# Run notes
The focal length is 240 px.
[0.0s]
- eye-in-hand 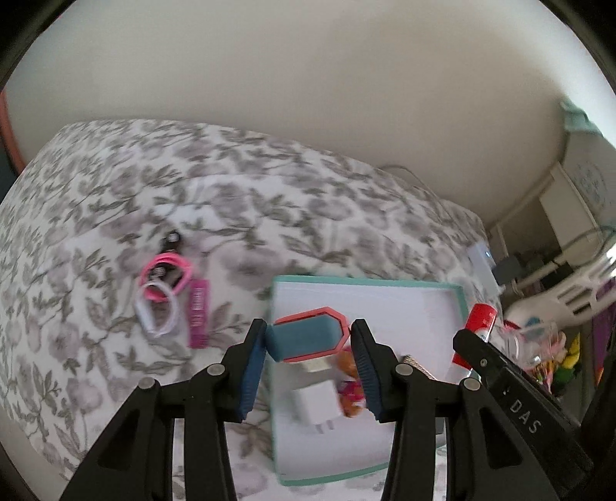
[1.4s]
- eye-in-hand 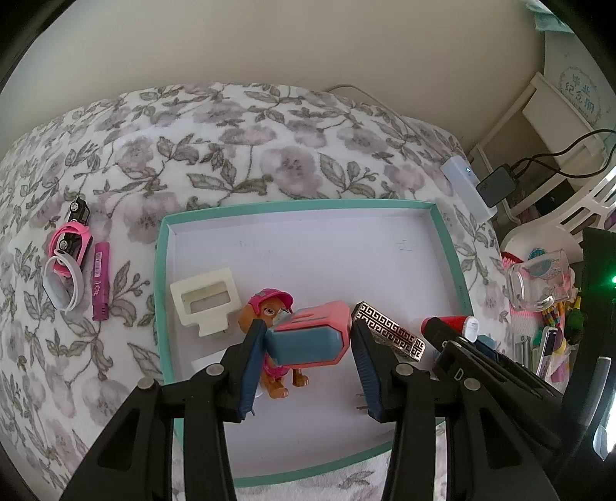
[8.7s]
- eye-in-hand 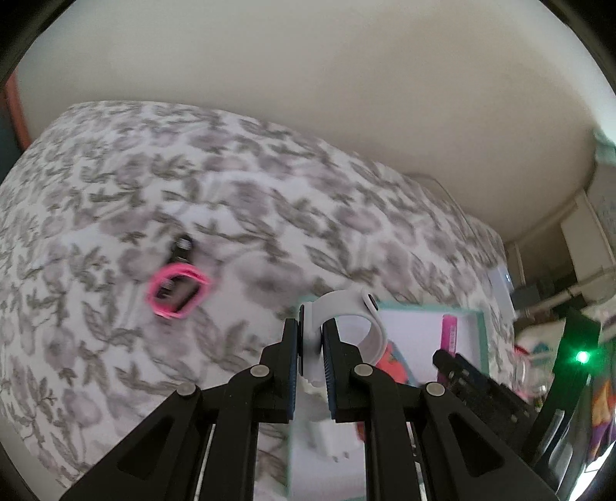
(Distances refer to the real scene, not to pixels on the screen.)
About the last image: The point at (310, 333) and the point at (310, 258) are 17 centimeters apart.
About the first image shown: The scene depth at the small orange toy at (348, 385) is 22 centimeters.
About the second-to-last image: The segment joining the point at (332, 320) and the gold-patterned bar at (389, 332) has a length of 11 centimeters.
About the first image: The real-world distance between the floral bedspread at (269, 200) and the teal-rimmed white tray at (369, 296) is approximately 20 centimeters.
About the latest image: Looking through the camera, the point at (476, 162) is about 36 centimeters away.
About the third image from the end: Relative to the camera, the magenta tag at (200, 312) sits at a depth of 24 centimeters.
